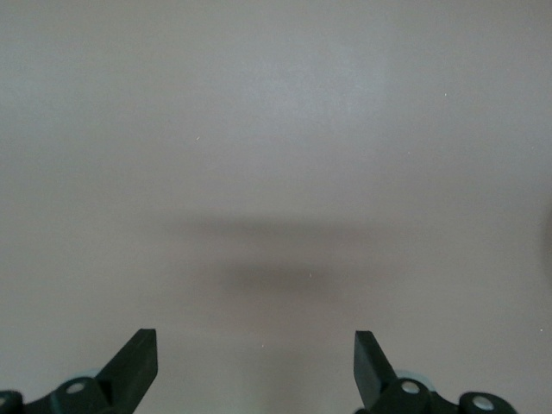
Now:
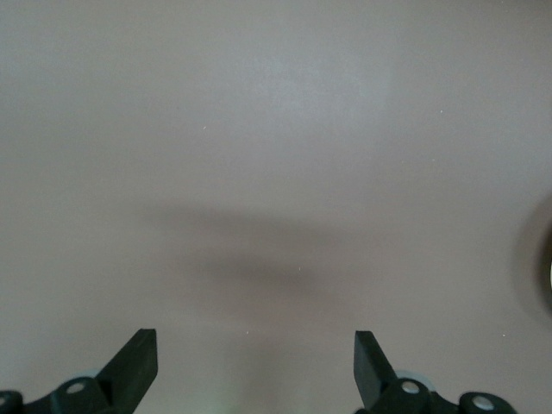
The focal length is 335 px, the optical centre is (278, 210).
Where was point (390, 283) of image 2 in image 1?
[408, 282]
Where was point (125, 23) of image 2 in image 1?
[109, 42]
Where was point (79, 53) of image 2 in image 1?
[68, 77]
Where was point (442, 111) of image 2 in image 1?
[445, 94]
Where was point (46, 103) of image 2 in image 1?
[41, 131]
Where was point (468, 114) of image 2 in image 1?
[475, 94]
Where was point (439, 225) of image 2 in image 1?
[455, 216]
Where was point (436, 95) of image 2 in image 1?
[438, 77]
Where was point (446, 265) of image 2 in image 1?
[467, 258]
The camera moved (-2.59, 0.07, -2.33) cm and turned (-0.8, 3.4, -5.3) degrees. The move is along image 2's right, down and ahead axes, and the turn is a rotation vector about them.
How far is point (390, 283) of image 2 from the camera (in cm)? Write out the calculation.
Match in image 1: (408, 282)
Lens distortion: small
Corrected for the turn = (408, 282) rotated by (0.8, -3.4, 5.3) degrees = (379, 286)
Shift in x = 379 − 390 = -11 px
Pixels from centre = 379 − 278 = 101 px
Depth = (focal length × move right − pixels from centre × move ahead) / shift = (335 × (-2.59) − 101 × (-2.33)) / (-11) = (-867.65 − (-235.33)) / (-11) = -632.32 / (-11) = 57.5 cm
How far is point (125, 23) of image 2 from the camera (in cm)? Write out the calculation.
Match in image 1: (109, 42)
Lens distortion: small
Corrected for the turn = (109, 42) rotated by (0.8, -3.4, 5.3) degrees = (99, 14)
Shift in x = 99 − 125 = -26 px
Pixels from centre = 99 − 278 = -179 px
Depth = (focal length × move right − pixels from centre × move ahead) / shift = (335 × (-2.59) − (-179) × (-2.33)) / (-26) = (-867.65 − 417.07) / (-26) = -1284.72 / (-26) = 49.4 cm
